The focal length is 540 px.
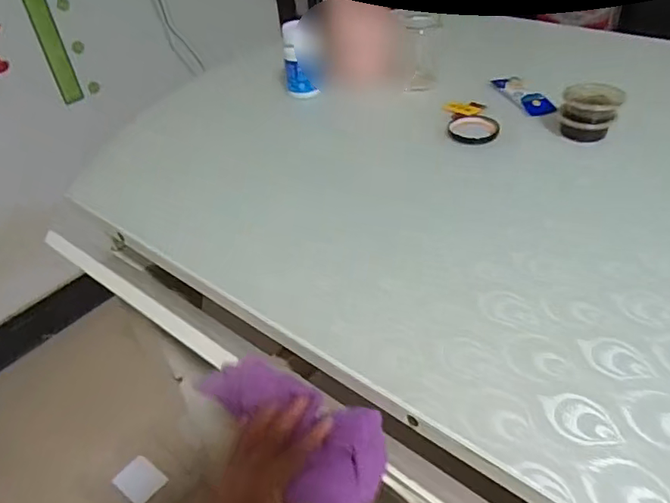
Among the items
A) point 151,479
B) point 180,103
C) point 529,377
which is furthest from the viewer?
point 151,479

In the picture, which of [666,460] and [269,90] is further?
[269,90]

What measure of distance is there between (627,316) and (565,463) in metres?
0.153

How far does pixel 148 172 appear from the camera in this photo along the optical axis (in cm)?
77.3

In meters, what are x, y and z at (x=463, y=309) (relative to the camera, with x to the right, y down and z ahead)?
(0.116, 0.052, 0.487)

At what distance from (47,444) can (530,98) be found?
4.396 ft

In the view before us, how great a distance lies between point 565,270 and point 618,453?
7.56 inches

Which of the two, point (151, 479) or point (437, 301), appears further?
point (151, 479)

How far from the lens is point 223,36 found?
1.551 metres

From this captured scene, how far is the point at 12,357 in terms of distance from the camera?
153.3cm

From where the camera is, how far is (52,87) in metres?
1.313

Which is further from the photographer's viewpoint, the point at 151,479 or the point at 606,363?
the point at 151,479

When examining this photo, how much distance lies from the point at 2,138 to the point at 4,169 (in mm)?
80

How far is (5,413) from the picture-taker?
1449 mm

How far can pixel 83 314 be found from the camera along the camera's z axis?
160.0cm

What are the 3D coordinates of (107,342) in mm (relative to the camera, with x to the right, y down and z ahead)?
(-645, 257, 1530)

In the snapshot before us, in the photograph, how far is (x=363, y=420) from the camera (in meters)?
0.405

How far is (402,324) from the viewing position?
0.487 metres

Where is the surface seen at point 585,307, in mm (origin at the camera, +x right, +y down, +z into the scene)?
(216, 49, 468)

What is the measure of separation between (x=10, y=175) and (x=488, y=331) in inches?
51.77

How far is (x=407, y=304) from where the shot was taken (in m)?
0.505

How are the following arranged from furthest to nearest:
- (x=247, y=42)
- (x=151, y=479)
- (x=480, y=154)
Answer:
(x=247, y=42) → (x=151, y=479) → (x=480, y=154)

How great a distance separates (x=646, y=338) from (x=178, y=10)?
139.4 centimetres
